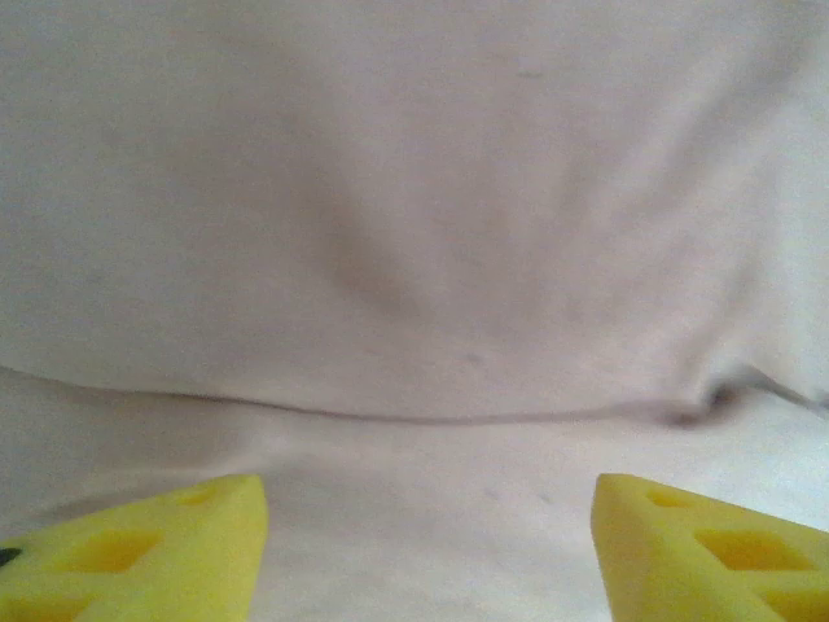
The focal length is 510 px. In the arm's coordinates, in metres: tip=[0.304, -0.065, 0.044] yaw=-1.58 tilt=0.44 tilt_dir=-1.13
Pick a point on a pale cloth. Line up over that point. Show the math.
Pale cloth: at (415, 233)
Going straight down, the gripper lands at: (375, 427)
Gap right in the picture ≈ 0.011 m
Gap up in the picture ≈ 0.046 m
Picture right, in the arm's axes = (cos(yaw), sin(yaw)) = (cos(-1.58), sin(-1.58)) = (-0.009, -1.000)
Picture up, in the arm's axes = (-sin(yaw), cos(yaw)) = (1.000, -0.009)
Move = gap right × picture right + gap up × picture up = 0.011 × (-0.009, -1.000) + 0.046 × (1.000, -0.009) = (0.046, -0.011) m
Goal = tip + move = (0.304, -0.065) + (0.046, -0.011) = (0.350, -0.076) m
Distance to move = √(0.046² + (-0.011)²) = 0.047 m
Lined up before moving (within 0.02 m)? 0.047 ≥ 0.02, so no
